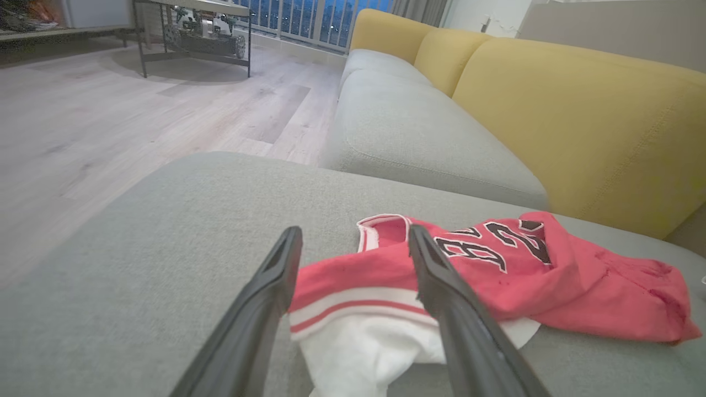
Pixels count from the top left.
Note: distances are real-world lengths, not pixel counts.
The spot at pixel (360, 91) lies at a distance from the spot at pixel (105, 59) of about 1748 millimeters.
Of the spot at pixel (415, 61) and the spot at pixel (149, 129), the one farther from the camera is the spot at pixel (415, 61).
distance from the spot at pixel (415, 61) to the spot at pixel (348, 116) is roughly 1802 millimeters
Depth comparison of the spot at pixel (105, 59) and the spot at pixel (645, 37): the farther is the spot at pixel (105, 59).
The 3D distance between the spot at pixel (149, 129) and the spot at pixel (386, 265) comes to 1255 millimeters.
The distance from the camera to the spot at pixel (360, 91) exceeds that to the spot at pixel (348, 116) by 226 millimeters.
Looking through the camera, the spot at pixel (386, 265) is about 176 millimeters away.
